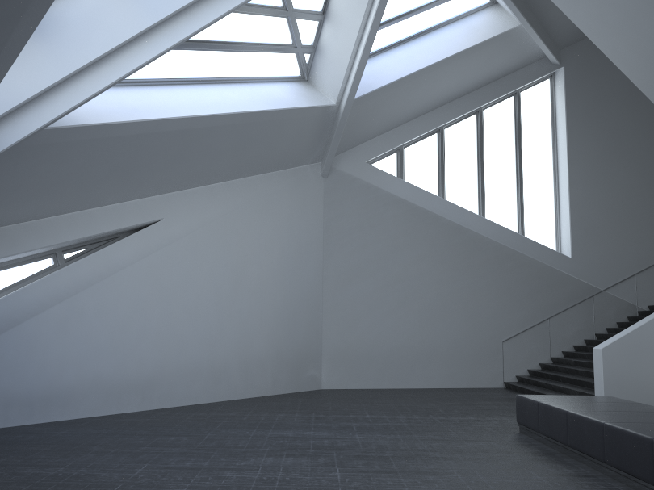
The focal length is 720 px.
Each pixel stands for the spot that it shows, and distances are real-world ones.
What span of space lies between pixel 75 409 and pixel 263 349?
5386 millimetres

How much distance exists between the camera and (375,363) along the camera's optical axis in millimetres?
19123

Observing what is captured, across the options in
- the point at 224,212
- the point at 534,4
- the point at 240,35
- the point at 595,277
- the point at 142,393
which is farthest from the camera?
the point at 595,277

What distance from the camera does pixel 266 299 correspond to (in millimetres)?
16720

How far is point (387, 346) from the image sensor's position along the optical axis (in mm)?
19273

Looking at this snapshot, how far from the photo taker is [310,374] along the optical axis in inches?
717

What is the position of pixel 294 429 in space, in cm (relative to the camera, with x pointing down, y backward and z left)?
(284, -1110, 51)

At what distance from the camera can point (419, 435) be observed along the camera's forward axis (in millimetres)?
10747

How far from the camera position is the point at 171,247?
1407 cm

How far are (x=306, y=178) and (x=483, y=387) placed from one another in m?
7.56

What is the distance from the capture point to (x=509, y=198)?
21540mm

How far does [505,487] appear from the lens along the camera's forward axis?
731 cm

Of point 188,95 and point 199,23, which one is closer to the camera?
point 199,23

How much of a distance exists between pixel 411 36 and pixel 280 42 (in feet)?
15.3

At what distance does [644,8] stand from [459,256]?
31.1ft

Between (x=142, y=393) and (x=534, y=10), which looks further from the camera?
(x=534, y=10)

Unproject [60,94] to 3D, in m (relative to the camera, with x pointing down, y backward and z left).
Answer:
(-2.14, -9.97, 3.76)

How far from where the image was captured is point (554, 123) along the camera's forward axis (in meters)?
22.2

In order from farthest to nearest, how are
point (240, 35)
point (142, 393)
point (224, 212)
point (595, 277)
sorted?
1. point (595, 277)
2. point (224, 212)
3. point (240, 35)
4. point (142, 393)

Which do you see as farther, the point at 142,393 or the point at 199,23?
the point at 142,393

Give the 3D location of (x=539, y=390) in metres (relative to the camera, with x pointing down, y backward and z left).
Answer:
(3.48, -17.42, -5.09)

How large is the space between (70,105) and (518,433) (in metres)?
8.24

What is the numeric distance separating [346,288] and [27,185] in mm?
9833
